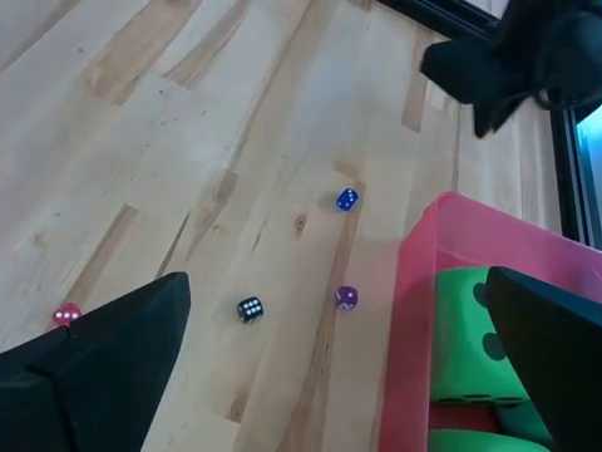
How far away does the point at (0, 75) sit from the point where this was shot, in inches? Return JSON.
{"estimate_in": 12.4}

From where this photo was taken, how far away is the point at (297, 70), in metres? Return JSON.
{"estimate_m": 0.423}

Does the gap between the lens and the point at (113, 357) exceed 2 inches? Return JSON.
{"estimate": true}

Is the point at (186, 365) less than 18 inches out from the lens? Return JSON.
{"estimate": true}

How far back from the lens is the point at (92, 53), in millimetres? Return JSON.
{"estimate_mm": 351}

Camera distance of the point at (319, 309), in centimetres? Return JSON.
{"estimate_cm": 30.8}

